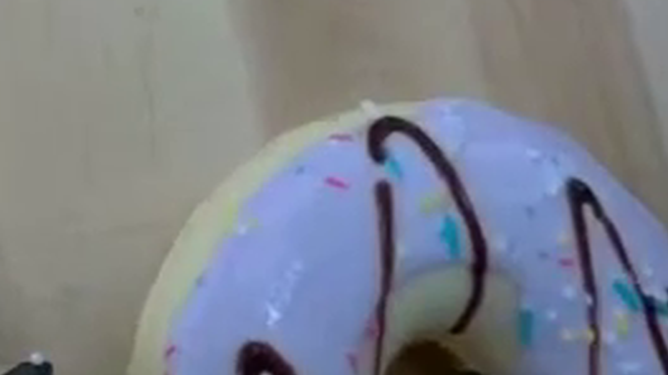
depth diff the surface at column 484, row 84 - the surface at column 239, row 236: 57 mm
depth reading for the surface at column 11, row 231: 112 mm
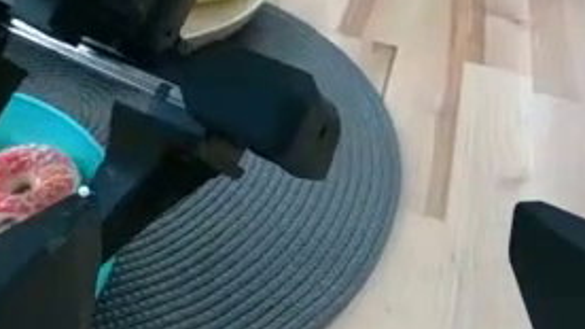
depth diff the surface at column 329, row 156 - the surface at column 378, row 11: -257 mm
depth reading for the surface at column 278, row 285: 292 mm
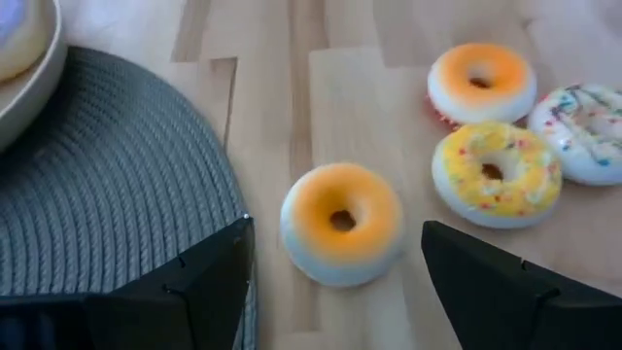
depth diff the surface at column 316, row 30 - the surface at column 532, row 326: 138 mm
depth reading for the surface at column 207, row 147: 158 mm
